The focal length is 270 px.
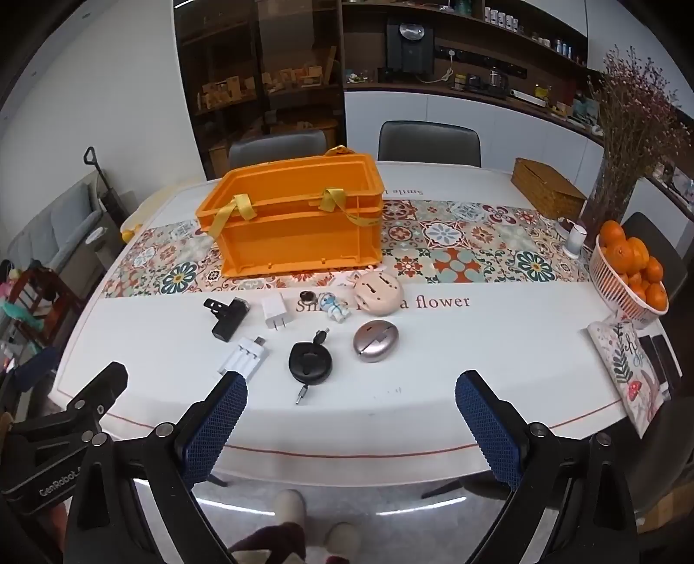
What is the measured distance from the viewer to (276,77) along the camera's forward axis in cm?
104.6

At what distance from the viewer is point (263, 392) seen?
0.317 meters

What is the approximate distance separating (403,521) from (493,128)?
1.811m

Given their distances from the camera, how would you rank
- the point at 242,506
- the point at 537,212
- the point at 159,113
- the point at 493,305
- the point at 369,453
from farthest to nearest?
the point at 159,113 → the point at 242,506 → the point at 537,212 → the point at 493,305 → the point at 369,453

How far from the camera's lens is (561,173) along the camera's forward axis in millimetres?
1178

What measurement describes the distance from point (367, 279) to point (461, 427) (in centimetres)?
24.2

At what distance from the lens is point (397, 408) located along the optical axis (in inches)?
11.77

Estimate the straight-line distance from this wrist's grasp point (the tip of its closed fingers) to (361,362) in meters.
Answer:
0.219

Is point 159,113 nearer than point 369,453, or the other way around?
point 369,453

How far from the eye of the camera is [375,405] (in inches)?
11.91

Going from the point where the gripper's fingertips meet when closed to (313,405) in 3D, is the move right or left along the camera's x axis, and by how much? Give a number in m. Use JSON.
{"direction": "left", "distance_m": 0.047}

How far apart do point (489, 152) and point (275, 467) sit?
157.5 centimetres

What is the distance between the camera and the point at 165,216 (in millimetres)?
686

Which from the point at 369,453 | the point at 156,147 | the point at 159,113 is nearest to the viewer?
the point at 369,453

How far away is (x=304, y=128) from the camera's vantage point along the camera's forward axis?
121.9 centimetres

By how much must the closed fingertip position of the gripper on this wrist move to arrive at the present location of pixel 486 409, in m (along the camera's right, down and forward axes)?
(0.049, 0.004, -0.046)

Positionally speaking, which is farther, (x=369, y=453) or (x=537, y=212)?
(x=537, y=212)

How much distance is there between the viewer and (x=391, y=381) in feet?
1.059

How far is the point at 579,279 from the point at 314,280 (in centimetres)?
56.0

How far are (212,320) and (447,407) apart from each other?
0.374 m

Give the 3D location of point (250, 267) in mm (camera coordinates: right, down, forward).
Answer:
(-179, -57, 451)

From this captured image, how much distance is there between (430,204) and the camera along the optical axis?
608 mm

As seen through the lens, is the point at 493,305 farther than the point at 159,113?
No

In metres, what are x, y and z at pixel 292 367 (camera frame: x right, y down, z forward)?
(-0.073, 0.084, 0.317)

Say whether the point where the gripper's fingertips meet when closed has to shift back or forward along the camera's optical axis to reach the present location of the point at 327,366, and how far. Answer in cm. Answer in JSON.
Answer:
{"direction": "forward", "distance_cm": 18.9}

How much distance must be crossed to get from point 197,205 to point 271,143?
341 mm

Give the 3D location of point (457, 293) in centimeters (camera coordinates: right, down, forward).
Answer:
(17.3, -1.0, 41.5)
